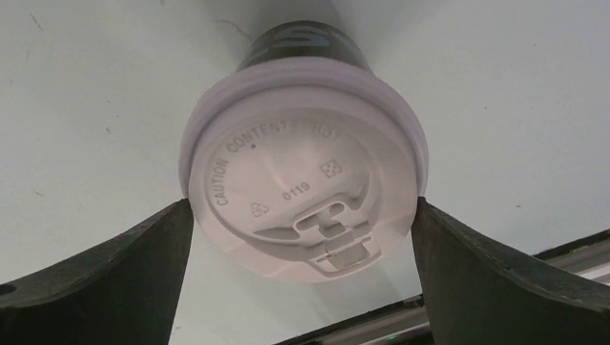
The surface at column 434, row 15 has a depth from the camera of 210 millimeters.
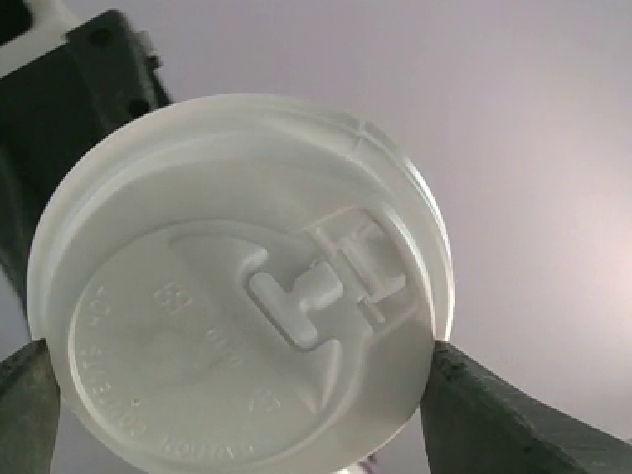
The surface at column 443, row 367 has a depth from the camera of 130 millimeters.
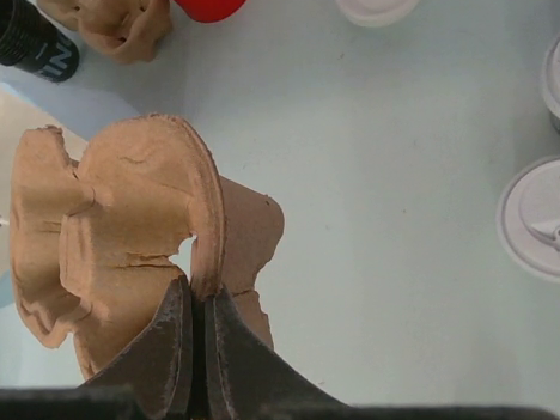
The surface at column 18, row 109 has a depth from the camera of 366 millimeters.
